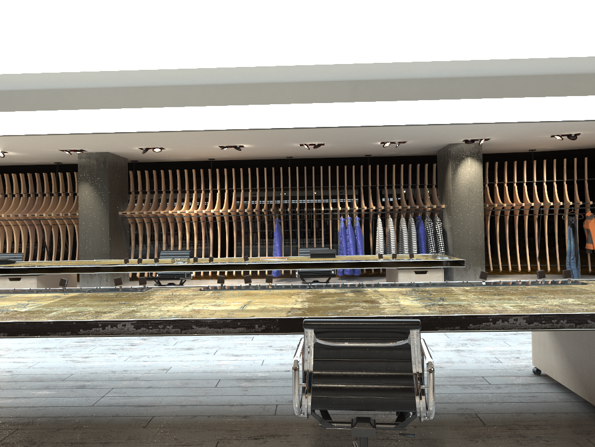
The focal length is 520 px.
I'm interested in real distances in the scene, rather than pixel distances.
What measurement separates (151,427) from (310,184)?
15240 mm

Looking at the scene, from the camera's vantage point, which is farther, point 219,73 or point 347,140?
point 347,140

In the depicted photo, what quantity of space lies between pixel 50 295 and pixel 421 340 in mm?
2844

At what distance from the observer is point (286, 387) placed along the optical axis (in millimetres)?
3933

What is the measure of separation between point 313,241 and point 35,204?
31.1ft

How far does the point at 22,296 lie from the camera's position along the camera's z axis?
12.7 feet

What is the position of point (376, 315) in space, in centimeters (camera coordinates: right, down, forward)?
(43, 55, 279)

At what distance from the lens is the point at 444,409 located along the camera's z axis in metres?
3.41

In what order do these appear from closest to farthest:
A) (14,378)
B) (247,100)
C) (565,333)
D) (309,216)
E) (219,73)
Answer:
(565,333)
(14,378)
(219,73)
(247,100)
(309,216)

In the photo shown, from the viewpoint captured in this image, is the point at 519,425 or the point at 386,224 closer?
the point at 519,425

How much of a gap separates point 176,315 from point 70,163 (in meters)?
10.9

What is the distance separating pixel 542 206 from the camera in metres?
18.3

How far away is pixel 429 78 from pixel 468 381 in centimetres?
314

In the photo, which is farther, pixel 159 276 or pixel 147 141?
pixel 147 141

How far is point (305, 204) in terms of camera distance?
11.6 meters

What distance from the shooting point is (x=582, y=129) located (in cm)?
903

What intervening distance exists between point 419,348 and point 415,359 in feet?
0.16

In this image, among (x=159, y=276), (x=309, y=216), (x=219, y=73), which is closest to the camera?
(x=219, y=73)

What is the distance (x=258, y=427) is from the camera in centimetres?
317

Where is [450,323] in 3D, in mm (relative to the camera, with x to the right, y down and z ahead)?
(808, 573, 2720)

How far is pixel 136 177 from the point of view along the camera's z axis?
17.9 meters

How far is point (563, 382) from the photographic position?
12.0ft

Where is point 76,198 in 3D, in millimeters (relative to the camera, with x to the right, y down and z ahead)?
(-5095, -366, 11903)
